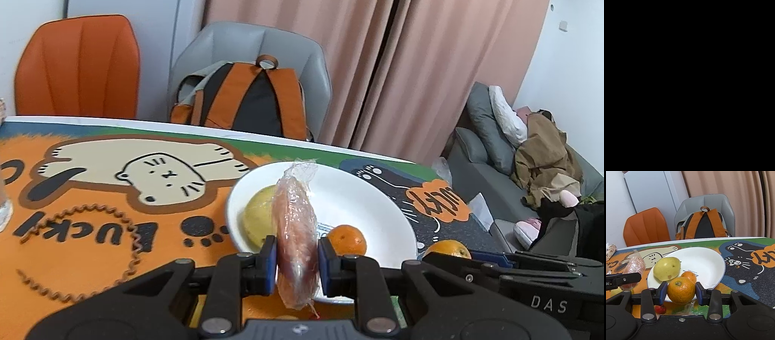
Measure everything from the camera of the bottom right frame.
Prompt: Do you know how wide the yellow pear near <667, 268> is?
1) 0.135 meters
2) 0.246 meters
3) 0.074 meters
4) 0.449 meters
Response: 3)

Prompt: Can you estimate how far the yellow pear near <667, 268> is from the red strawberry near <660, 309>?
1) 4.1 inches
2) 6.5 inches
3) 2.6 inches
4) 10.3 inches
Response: 1)

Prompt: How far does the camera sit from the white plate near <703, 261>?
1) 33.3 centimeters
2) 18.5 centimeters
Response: 1)

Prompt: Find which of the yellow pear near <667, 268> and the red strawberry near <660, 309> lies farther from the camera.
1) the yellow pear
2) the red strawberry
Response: 1)

